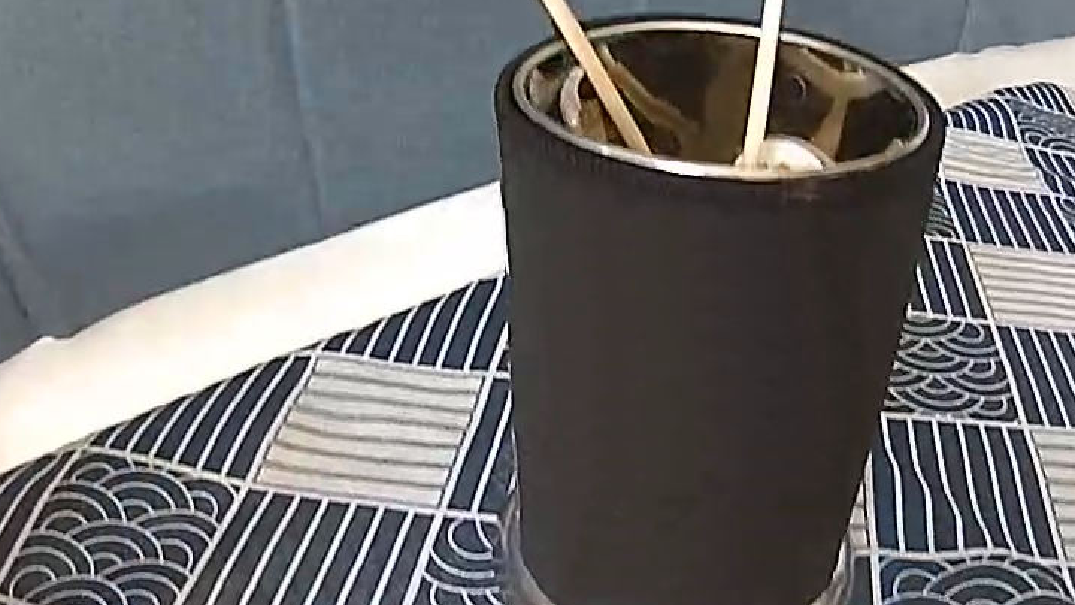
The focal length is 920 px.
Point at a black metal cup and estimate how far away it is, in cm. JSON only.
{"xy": [702, 321], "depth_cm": 18.6}
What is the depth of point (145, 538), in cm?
31.2
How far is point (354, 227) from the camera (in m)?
0.463
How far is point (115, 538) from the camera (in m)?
0.311
